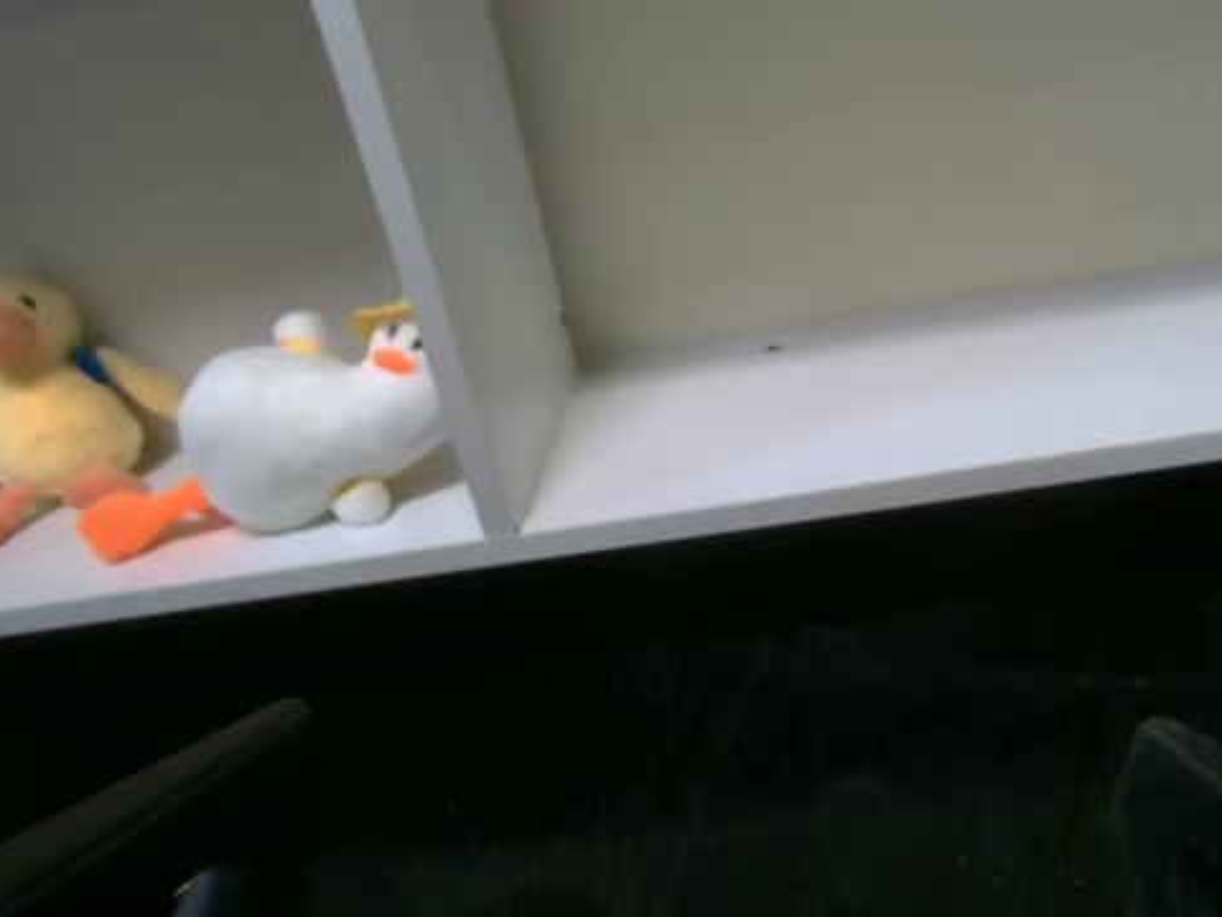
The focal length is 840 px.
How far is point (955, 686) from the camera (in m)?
0.333
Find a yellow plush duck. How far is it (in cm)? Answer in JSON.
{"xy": [52, 424], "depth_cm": 38.9}
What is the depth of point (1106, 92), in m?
0.427
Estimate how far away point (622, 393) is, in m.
0.427
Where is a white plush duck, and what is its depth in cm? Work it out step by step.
Pixel: (306, 429)
Edge pixels: (241, 350), (268, 531)
Apparent size = sqrt((268 - 241)^2 + (531 - 350)^2) = 183 px
Physical size: about 7.4 cm
Distance = focal length * physical size / apparent size = 840 * 7.4 / 183 = 34.0 cm
